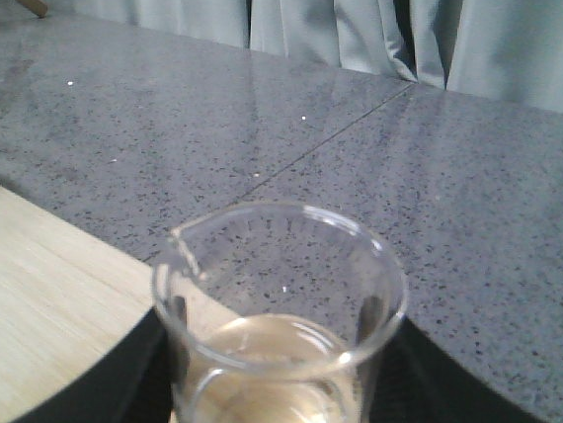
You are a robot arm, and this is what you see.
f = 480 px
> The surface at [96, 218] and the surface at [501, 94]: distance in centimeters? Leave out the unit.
34.8
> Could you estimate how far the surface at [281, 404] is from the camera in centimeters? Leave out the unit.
9.6
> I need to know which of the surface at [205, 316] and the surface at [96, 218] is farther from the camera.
surface at [96, 218]
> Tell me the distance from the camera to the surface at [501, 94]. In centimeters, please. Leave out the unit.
42.0
